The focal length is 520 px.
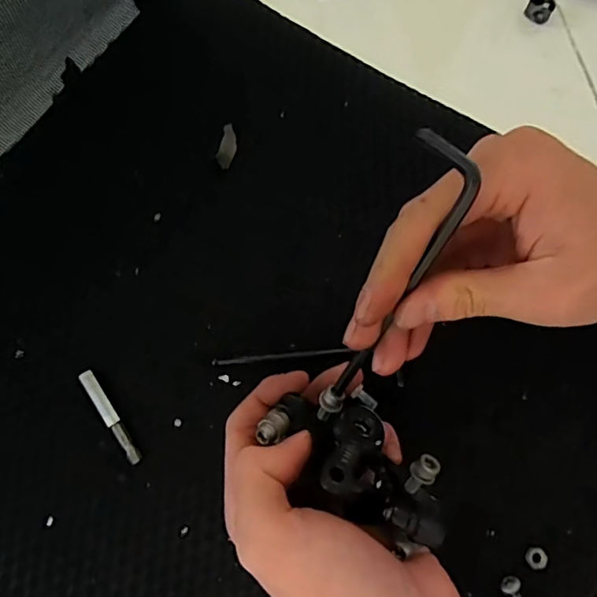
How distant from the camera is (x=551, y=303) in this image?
0.191 m

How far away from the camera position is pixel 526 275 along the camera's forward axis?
19.3 cm

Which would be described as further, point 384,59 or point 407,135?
point 384,59

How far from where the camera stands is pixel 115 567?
276 millimetres

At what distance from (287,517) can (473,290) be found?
0.109 meters

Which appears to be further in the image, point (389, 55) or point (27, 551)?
point (389, 55)

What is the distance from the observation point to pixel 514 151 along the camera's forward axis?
184 millimetres

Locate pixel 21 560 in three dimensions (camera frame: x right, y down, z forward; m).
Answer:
(-0.147, 0.139, 0.274)

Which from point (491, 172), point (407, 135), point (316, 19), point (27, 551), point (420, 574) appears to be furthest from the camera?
point (316, 19)

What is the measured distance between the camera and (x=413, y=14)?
0.898m

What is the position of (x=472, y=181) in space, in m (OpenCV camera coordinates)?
(0.059, -0.040, 0.175)

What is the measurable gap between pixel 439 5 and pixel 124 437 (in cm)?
91.4

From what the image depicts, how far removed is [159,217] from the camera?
1.065 ft

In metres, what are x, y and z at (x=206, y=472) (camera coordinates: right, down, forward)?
(-0.051, 0.098, 0.290)

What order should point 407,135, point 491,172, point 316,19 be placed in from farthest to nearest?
point 316,19, point 407,135, point 491,172

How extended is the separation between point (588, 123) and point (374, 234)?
75.0 centimetres

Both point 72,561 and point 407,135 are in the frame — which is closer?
point 72,561

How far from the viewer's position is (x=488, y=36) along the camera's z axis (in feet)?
2.940

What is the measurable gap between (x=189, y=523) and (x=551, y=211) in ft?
0.775

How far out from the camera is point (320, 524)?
19.1 centimetres

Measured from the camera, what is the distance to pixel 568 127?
0.879 m

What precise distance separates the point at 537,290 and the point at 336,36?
82.9cm

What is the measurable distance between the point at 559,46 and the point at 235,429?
0.948 metres
